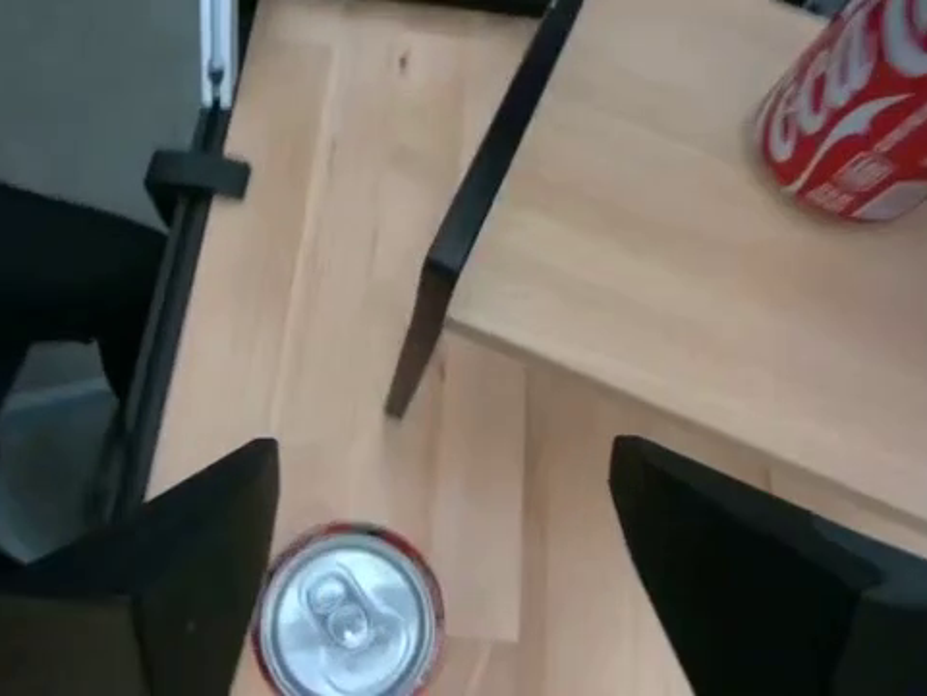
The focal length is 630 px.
Side of the silver can at column 348, row 627 with respect to the end effector: left or right? For the silver can at column 348, row 627, it's left.
Where does the red Coca-Cola can at column 885, row 115 sit relative to the end effector, in its frame, along all three axes? Report lengths in centimetres. Roughly 14.0 centimetres right, 5.7 centimetres up and 10.8 centimetres forward.
by how far is the silver can at column 348, row 627 above or below the gripper axis in the wrist cam image
Report lengths in centimetres. 9.3 centimetres down in the wrist view.
After going 10 centimetres forward, am I still short of the silver can at column 348, row 627? No.
